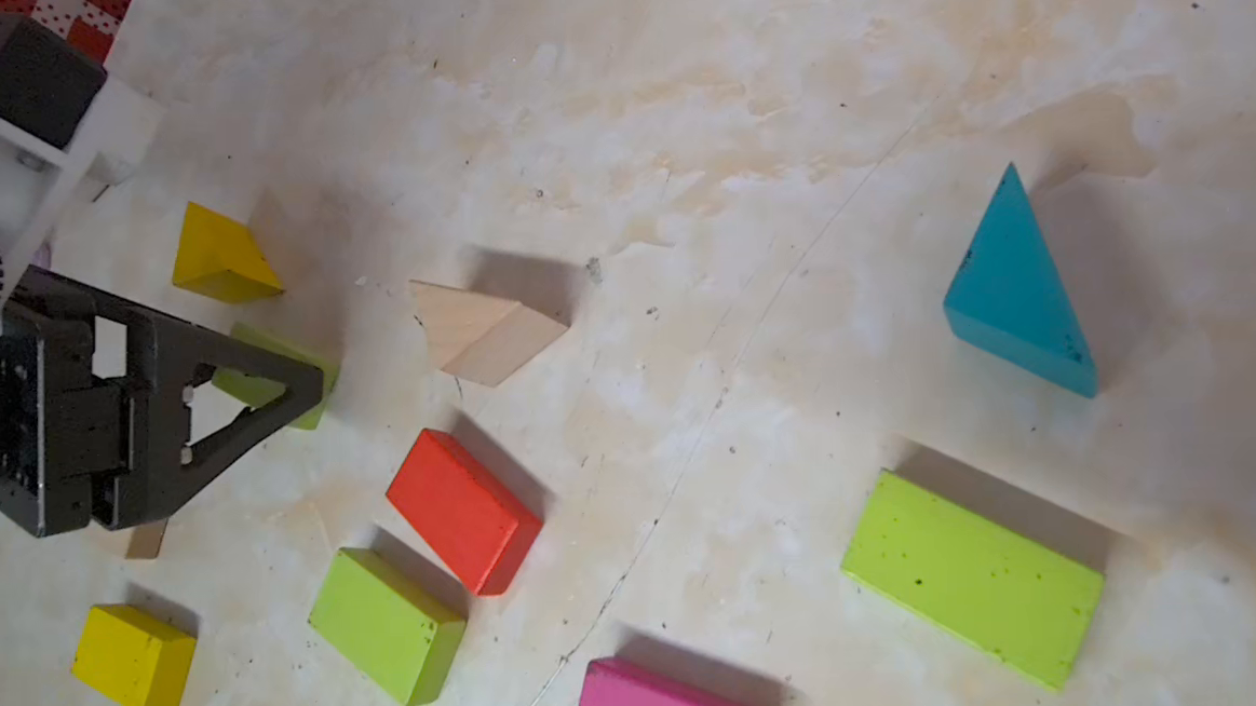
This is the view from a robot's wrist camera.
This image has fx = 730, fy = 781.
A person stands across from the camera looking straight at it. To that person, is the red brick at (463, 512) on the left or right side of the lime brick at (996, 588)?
Right.
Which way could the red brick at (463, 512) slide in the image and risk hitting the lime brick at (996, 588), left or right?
Right.
